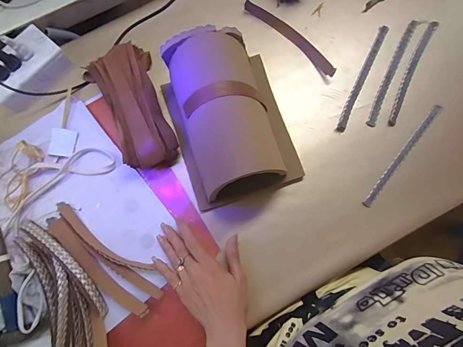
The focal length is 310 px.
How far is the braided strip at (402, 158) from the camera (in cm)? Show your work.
Edges: (440, 104), (364, 205)
True span ~ 18.7 cm
Apparent span = sqrt((440 - 364)**2 + (205 - 104)**2) = 126 px
Depth = focal length * true span / apparent span = 310 * 18.7 / 126 = 46.0 cm
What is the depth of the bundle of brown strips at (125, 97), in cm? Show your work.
Edges: (112, 46), (152, 167)
True span ~ 19.0 cm
Apparent span = sqrt((152 - 112)**2 + (167 - 46)**2) = 127 px
Depth = focal length * true span / apparent span = 310 * 19.0 / 127 = 46.4 cm
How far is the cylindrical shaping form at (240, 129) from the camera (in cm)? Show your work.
Edges: (196, 27), (253, 193)
True span ~ 23.9 cm
Apparent span = sqrt((253 - 196)**2 + (193 - 27)**2) = 176 px
Depth = focal length * true span / apparent span = 310 * 23.9 / 176 = 42.1 cm
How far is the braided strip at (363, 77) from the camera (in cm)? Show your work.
Edges: (384, 25), (338, 132)
True span ~ 18.2 cm
Apparent span = sqrt((384 - 338)**2 + (132 - 25)**2) = 116 px
Depth = focal length * true span / apparent span = 310 * 18.2 / 116 = 48.6 cm
